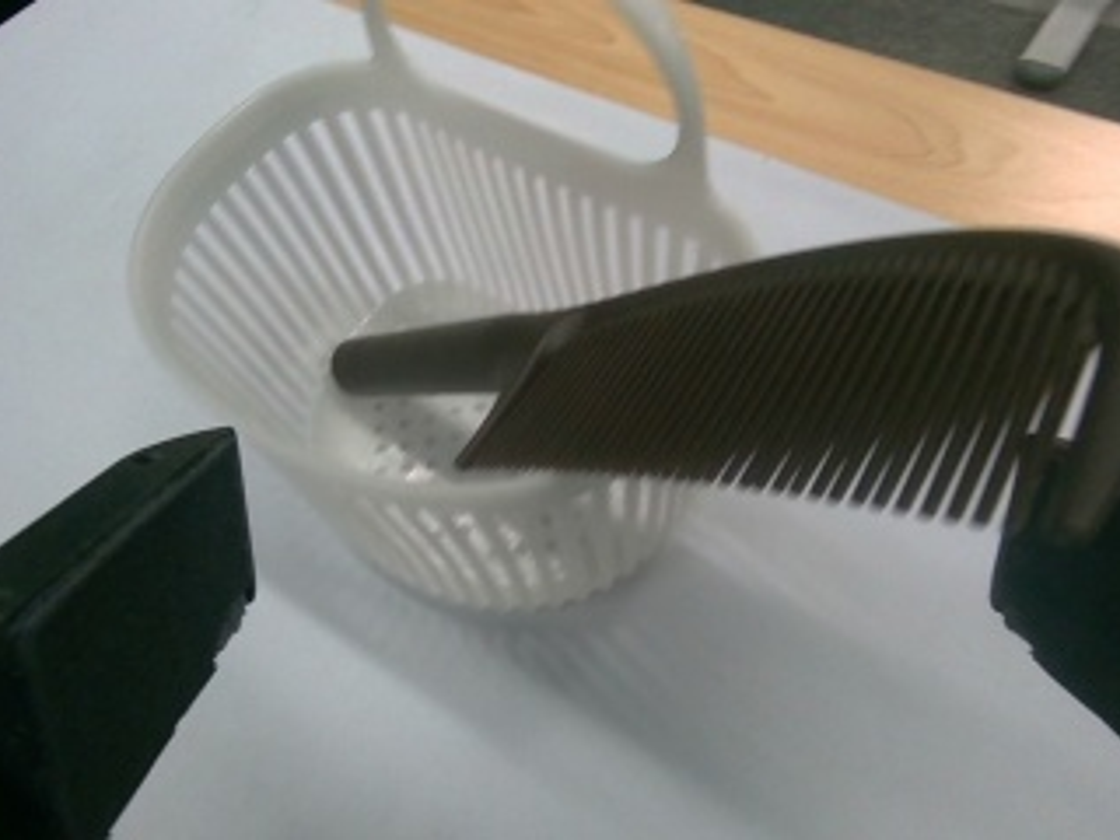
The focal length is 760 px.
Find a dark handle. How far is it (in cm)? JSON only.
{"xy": [463, 358], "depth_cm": 18.2}
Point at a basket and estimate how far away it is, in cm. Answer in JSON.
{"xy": [372, 208], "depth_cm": 22.8}
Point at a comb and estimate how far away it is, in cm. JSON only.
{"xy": [852, 372], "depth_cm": 10.1}
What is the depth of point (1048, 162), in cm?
29.5
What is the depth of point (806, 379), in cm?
10.5
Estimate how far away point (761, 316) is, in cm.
12.1
